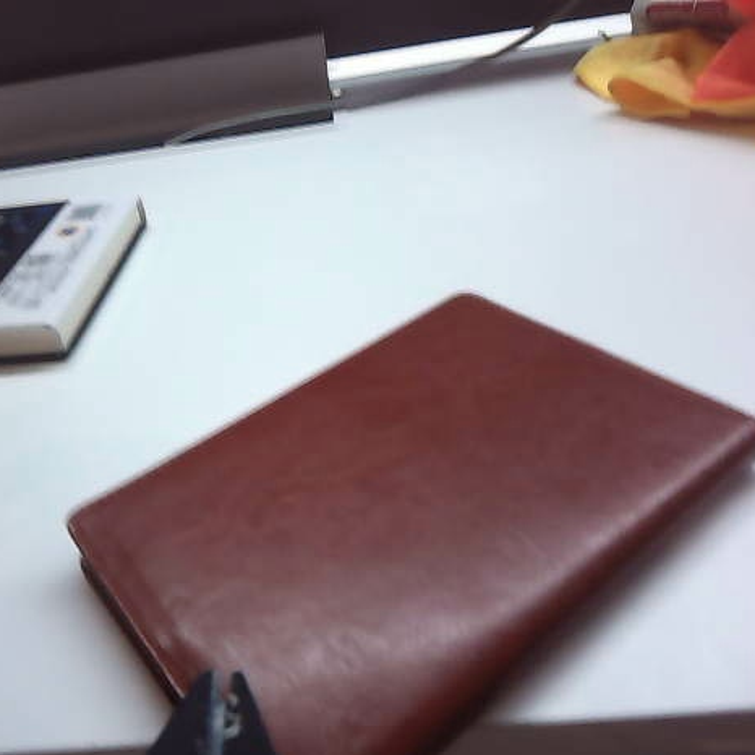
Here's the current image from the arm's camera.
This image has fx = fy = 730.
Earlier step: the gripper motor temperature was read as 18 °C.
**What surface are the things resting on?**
A white tabletop

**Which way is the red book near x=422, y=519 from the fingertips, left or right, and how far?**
right by 2.1 in

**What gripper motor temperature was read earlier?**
The gripper motor temperature was read as 18 °C.

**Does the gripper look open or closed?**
The gripper looks closed or nearly closed, with its tips close together.

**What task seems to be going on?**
Possibly picking up or moving the brown notebook

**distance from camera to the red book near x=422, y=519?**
9.8 in

